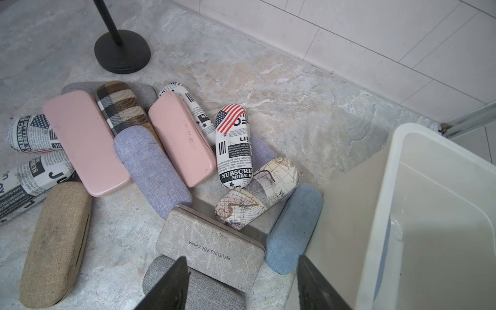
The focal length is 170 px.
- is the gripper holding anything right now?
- No, the gripper's fingers look open with nothing held between them.
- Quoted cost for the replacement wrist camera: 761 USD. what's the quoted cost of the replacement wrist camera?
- The quoted cost is 761 USD.
- If you want to line up with the grey case at [209, 250], is it a left or a right move? Answer in JSON.
- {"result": "left"}
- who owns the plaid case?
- Can't tell from the photo.
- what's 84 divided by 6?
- 84 divided by 6 is 14.
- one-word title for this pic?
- Cases
- How far in front of the end effector tip, along its axis, is the grey case at [209, 250] (cm)? Answer in JSON.
- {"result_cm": 12.0}
